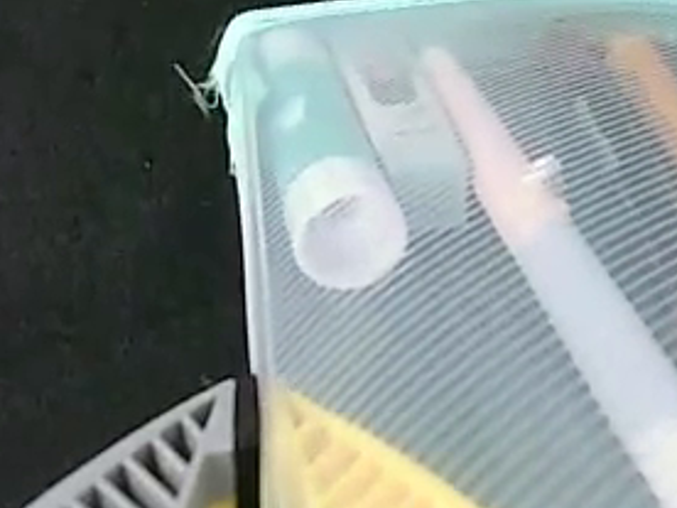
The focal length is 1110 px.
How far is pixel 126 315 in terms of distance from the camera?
234mm

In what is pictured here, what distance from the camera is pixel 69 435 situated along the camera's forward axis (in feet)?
0.756

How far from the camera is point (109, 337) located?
233 millimetres

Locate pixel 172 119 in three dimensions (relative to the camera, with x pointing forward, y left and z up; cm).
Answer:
(23.8, 3.6, 2.9)

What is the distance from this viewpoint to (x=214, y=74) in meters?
0.236

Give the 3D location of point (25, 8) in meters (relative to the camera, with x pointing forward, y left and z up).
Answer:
(0.243, 0.069, 0.054)

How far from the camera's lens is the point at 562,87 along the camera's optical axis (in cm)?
21.5

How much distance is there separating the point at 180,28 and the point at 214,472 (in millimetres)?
142

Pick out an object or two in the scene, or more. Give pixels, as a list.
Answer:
- pen (580,332)

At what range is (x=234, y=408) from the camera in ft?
0.431

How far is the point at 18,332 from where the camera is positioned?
0.770 ft

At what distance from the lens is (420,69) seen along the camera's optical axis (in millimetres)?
215
